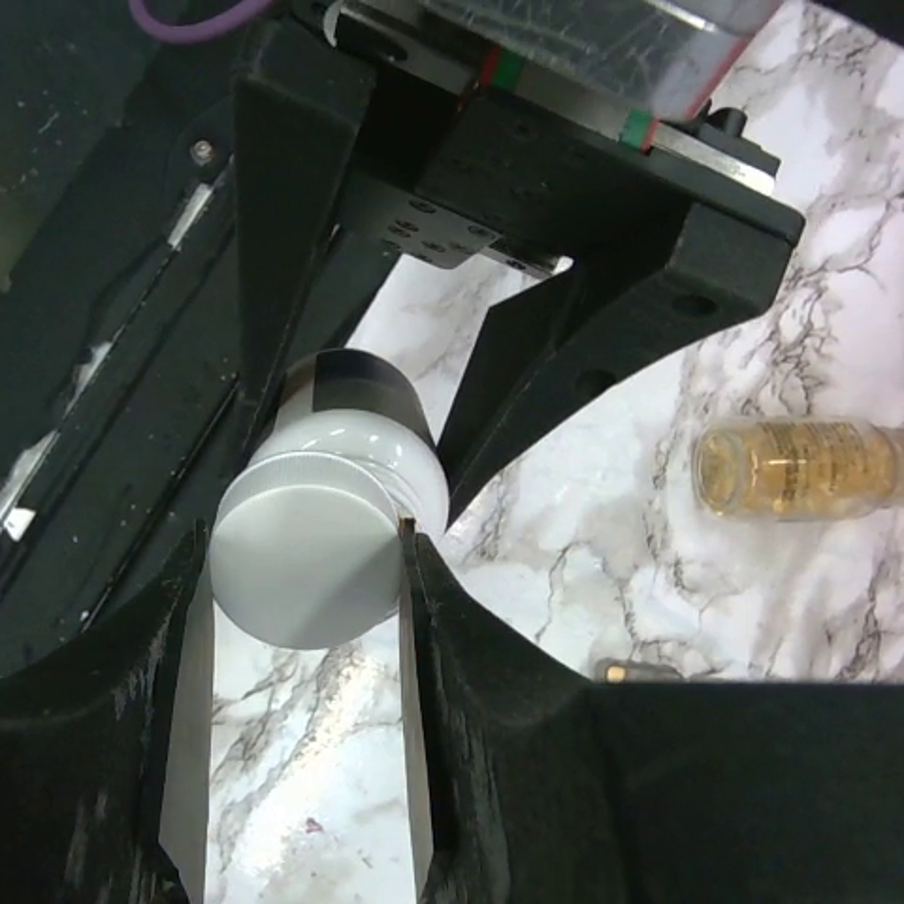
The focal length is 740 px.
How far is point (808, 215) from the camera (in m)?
0.387
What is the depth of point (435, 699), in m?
0.082
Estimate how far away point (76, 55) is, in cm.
37.4
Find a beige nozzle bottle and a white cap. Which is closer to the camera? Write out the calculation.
Beige nozzle bottle: pixel (756, 469), depth ~ 32.6 cm
White cap: pixel (304, 545), depth ~ 13.7 cm
Depths: 13.7 < 32.6
Closer to the camera: white cap
